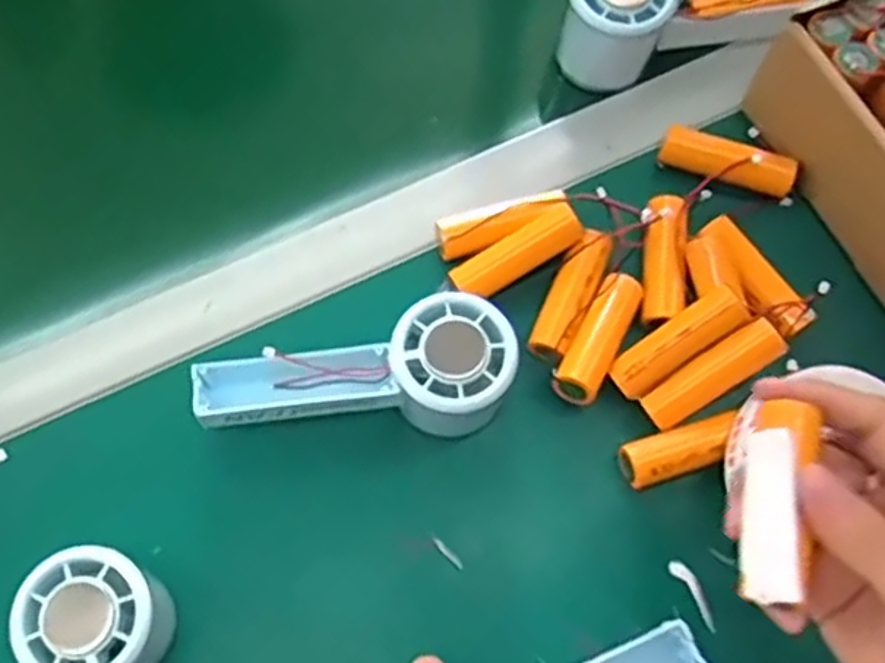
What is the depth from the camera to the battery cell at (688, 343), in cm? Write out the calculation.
Edge pixels: (616, 387), (740, 297)
Real span across the line of sight ≈ 7.6 cm
Span in pixels = √((740 − 616)² + (387 − 297)²) = 153 px
Focal length ≈ 890 px
Depth = focal length × real span / span in pixels = 890 × 7.6 / 153 = 44.2 cm
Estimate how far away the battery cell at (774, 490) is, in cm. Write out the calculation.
Edge pixels: (787, 398), (767, 608)
Real span across the line of sight ≈ 7.2 cm
Span in pixels = √((787 − 767)² + (608 − 398)²) = 211 px
Depth = focal length × real span / span in pixels = 890 × 7.2 / 211 = 30.4 cm
